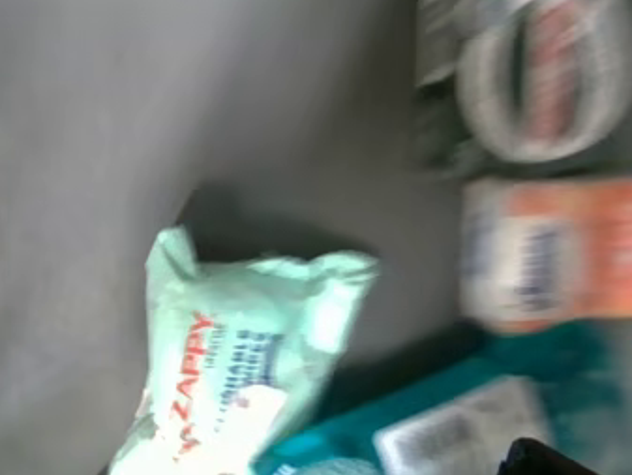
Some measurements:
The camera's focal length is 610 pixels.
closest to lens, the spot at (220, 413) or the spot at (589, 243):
The spot at (220, 413)
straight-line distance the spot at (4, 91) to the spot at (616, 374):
0.23 meters
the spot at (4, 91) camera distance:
0.18 meters
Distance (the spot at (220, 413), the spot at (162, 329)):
0.03 meters
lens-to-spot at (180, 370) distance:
0.19 meters
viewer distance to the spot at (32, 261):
0.19 meters
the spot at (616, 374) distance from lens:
0.23 meters
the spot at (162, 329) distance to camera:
0.19 meters
